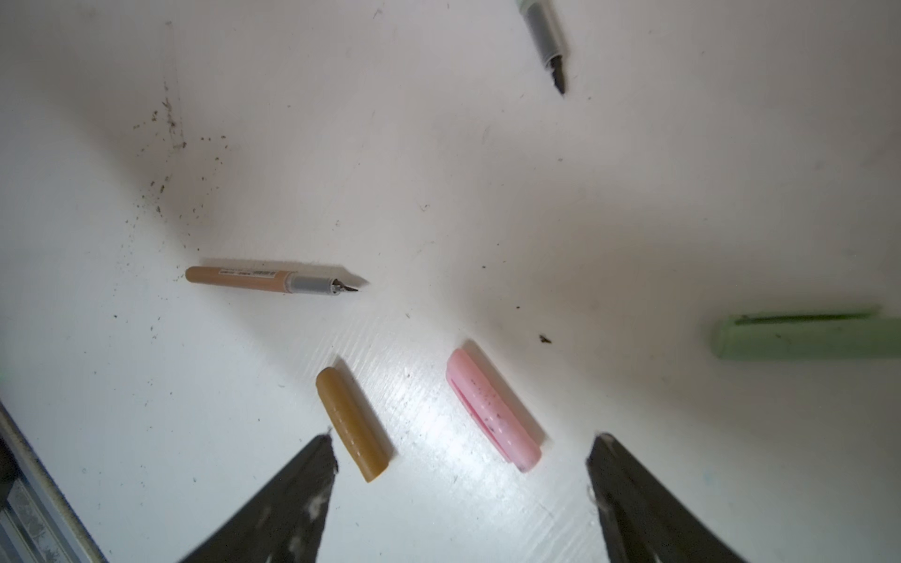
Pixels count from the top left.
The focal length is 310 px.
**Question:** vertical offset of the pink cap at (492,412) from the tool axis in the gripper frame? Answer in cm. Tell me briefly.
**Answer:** Move 2.9 cm down.

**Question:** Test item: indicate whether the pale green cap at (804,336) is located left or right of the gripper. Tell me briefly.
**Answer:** Right!

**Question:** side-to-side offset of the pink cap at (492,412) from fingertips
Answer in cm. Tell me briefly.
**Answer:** Looks like 1.5 cm to the right.

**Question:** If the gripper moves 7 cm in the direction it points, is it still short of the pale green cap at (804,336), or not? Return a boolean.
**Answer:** false

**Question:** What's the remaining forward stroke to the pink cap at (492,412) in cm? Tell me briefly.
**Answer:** 4.1 cm or so.

